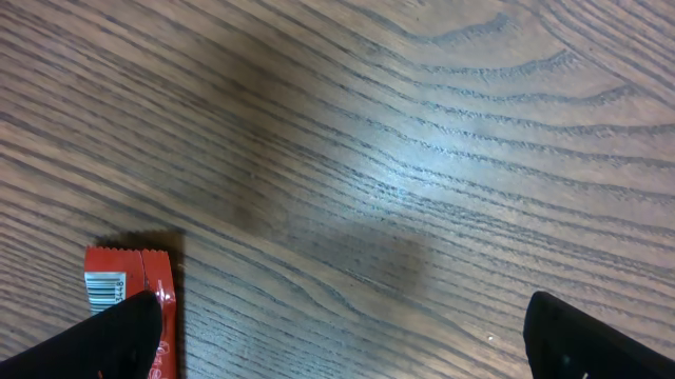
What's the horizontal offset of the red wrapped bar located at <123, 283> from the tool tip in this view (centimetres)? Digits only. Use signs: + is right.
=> -8.1
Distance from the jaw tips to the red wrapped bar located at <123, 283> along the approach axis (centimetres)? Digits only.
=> 3.0
